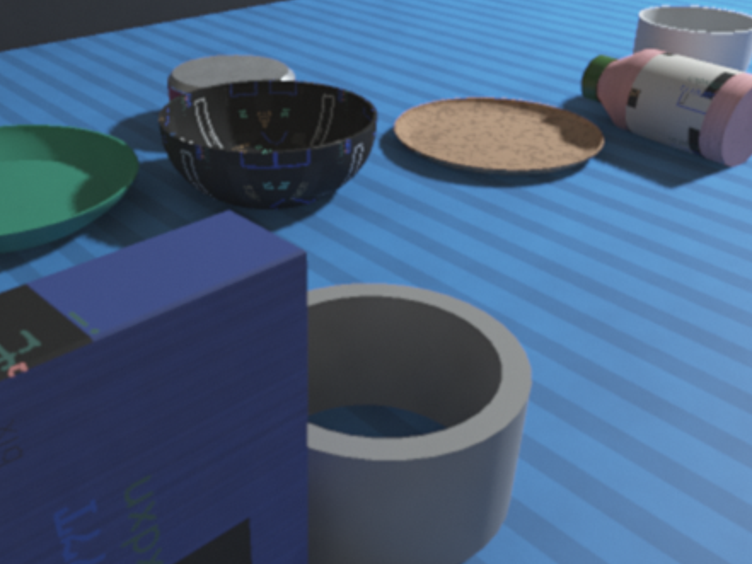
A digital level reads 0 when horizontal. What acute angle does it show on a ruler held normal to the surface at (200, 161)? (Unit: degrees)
6
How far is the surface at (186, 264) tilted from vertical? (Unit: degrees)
90
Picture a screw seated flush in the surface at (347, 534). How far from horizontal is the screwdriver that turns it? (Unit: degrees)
0
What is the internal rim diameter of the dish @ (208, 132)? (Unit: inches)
4.6
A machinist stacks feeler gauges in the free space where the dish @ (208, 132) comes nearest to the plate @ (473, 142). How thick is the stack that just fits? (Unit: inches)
1.4
